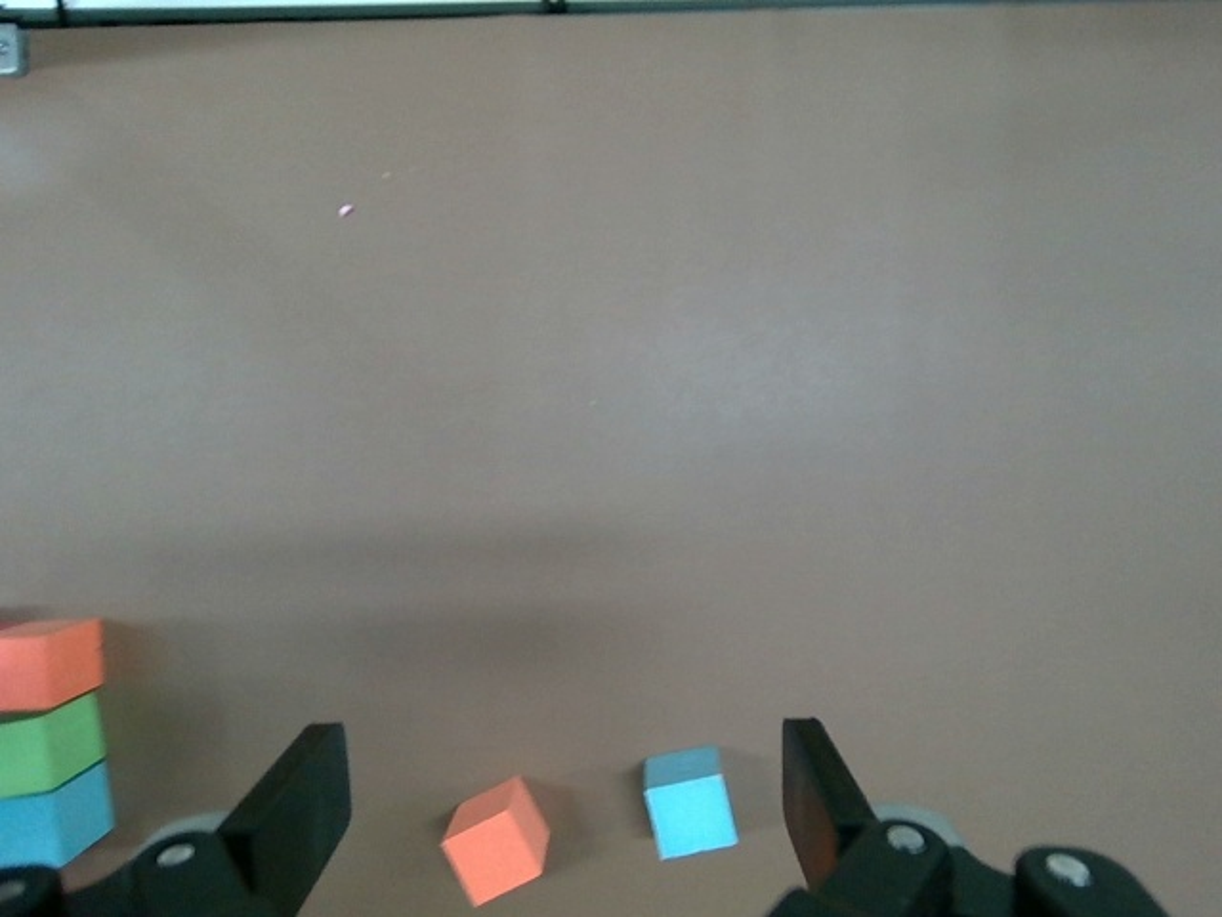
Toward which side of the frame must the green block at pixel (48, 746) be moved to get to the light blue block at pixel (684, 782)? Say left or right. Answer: right
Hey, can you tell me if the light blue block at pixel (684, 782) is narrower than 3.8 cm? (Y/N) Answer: N.
